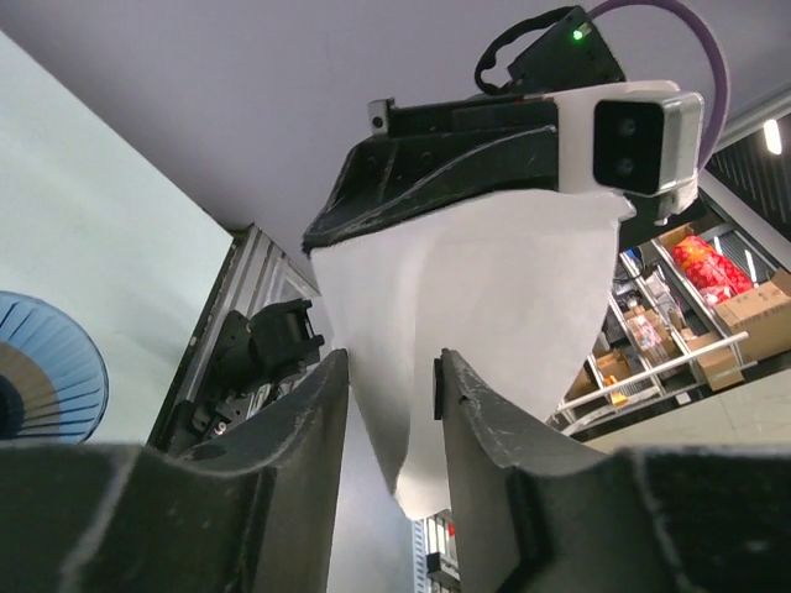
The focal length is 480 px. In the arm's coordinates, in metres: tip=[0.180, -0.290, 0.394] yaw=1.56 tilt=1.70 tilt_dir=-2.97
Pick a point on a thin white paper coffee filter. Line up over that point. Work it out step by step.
Thin white paper coffee filter: pixel (498, 278)
Where the gripper would land: (384, 362)
Gap right in the image ~ 0.011 m
Gap up in the image ~ 0.024 m
Image right, in the arm's axes = (cos(yaw), sin(yaw)) = (cos(1.56), sin(1.56)) = (0.011, 1.000)
Image up, in the arm's axes = (-sin(yaw), cos(yaw)) = (-1.000, 0.011)
Move = gap right * image right + gap up * image up = 0.011 * (0.011, 1.000) + 0.024 * (-1.000, 0.011) = (-0.024, 0.011) m
New position = tip + move = (0.180, -0.290) + (-0.024, 0.011) = (0.156, -0.279) m
Length of the move = sqrt((-0.024)**2 + 0.011**2) = 0.026 m
Lined up already (within 0.02 m)? 0.026 >= 0.02, so no
